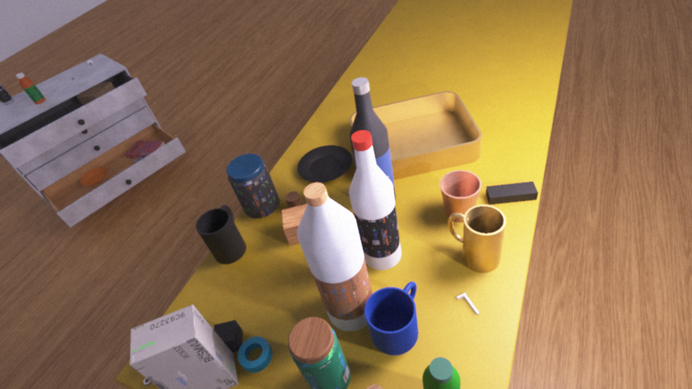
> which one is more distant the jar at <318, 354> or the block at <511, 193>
The block.
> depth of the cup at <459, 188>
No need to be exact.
About 35 in.
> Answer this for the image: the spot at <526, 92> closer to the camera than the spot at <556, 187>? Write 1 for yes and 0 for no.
1
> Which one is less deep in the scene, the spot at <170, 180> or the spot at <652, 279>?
The spot at <652, 279>.
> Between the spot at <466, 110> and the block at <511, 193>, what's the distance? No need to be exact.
About 10 in.
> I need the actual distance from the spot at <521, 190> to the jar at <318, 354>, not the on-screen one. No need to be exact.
About 22 in.
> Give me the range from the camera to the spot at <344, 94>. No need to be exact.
About 51 in.
